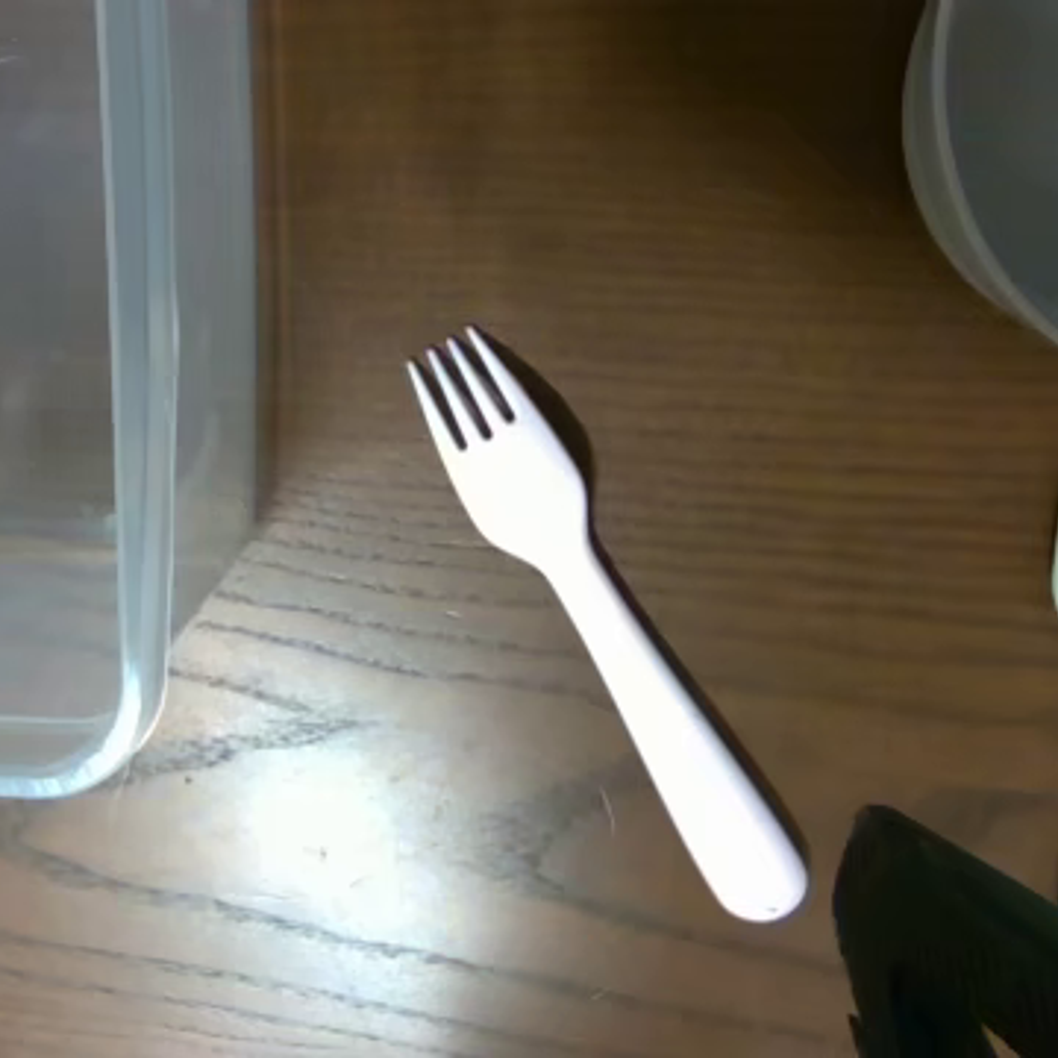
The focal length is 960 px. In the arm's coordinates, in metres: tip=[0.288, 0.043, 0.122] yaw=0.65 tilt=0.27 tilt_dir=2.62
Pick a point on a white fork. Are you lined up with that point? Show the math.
White fork: pixel (512, 471)
Where the gripper would land: (455, 569)
Offset right in the picture ≈ 0.012 m
Offset up in the picture ≈ 0.025 m
Picture right, in the arm's axes = (cos(yaw), sin(yaw)) = (cos(0.65), sin(0.65)) = (0.796, 0.605)
Picture up, in the arm's axes = (-sin(yaw), cos(yaw)) = (-0.605, 0.796)
Move = offset right × picture right + offset up × picture up = 0.012 × (0.796, 0.605) + 0.025 × (-0.605, 0.796) = (-0.006, 0.027) m
New position = tip + move = (0.288, 0.043) + (-0.006, 0.027) = (0.282, 0.070) m
Length of the move = √((-0.006)² + 0.027²) = 0.028 m
Lined up (within 0.02 m)? 0.028 ≥ 0.02, so no
